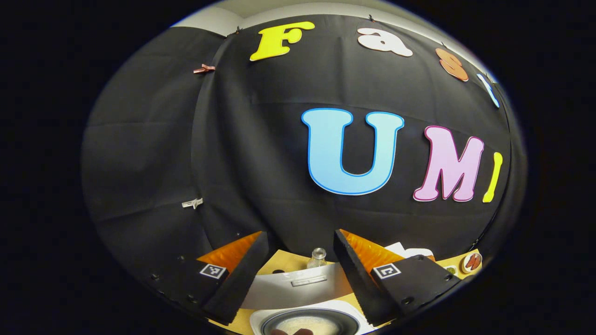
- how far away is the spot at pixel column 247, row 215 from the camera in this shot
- Close to 61.9 centimetres.
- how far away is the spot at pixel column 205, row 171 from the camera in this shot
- Close to 59.6 centimetres.
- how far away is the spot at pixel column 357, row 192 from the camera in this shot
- Close to 45.9 centimetres.
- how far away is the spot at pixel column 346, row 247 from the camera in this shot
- Close to 10.7 centimetres.
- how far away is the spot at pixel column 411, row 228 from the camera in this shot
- Close to 41.0 centimetres.
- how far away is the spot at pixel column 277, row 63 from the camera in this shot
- Close to 44.2 centimetres.
